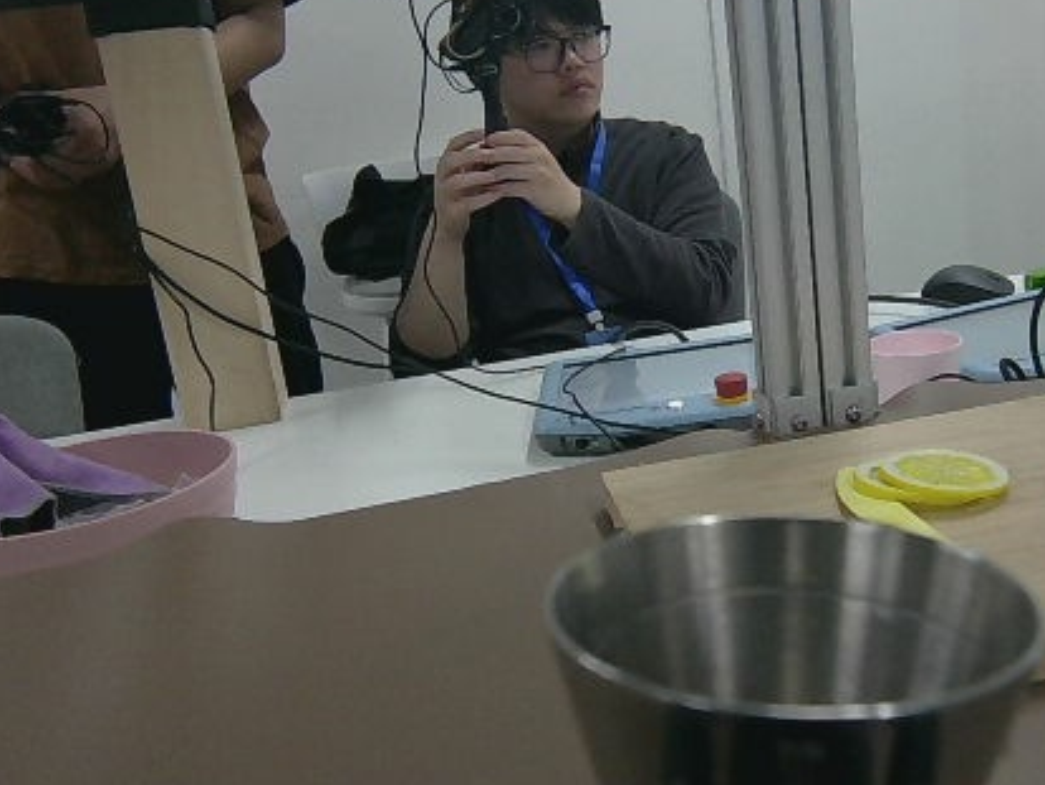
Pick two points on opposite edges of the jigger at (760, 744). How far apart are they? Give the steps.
True size ≈ 6.4 cm
Edge pixels: (586, 744), (1000, 744)
Apparent size = 1000 - 586 = 414 px
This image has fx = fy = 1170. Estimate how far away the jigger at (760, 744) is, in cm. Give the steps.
Distance = focal length * true size / apparent size = 1170 * 6.4 / 414 = 18.1 cm
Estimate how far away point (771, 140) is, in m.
0.620
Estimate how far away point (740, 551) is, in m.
0.219
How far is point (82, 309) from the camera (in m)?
1.509
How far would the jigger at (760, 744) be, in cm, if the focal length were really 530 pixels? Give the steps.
Distance = focal length * true size / apparent size = 530 * 6.4 / 414 = 8.2 cm
